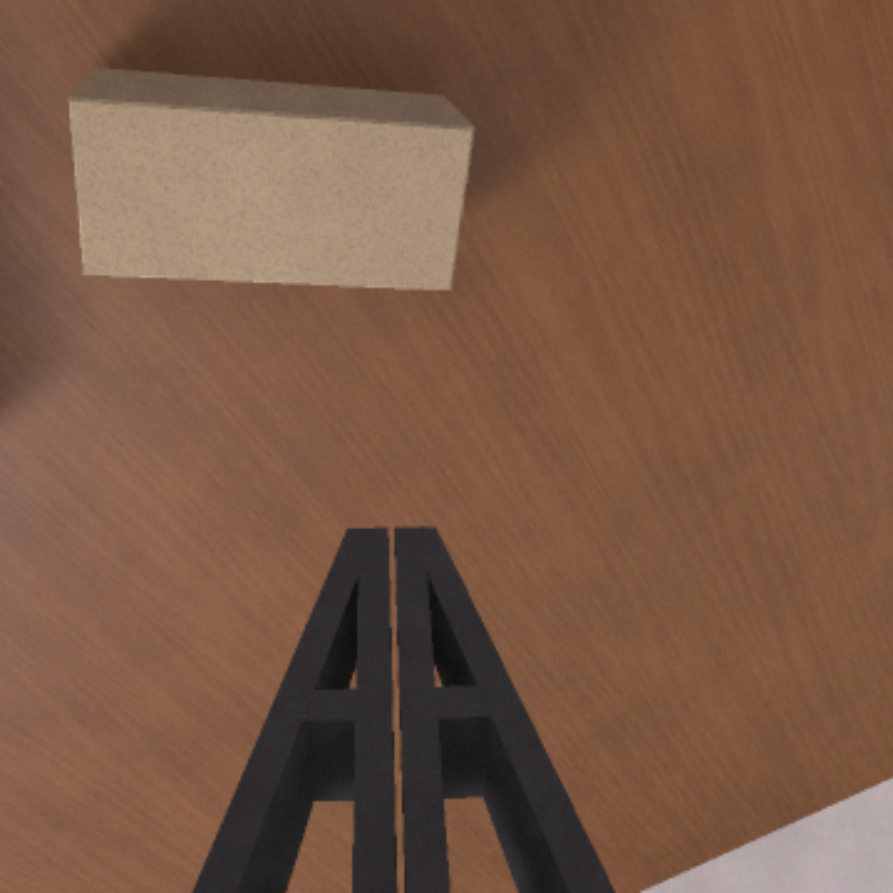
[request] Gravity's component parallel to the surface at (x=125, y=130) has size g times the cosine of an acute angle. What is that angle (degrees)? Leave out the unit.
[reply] 90
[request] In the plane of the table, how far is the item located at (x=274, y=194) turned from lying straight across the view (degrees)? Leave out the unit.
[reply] 8
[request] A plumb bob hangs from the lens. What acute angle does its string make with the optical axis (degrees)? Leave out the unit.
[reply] 34
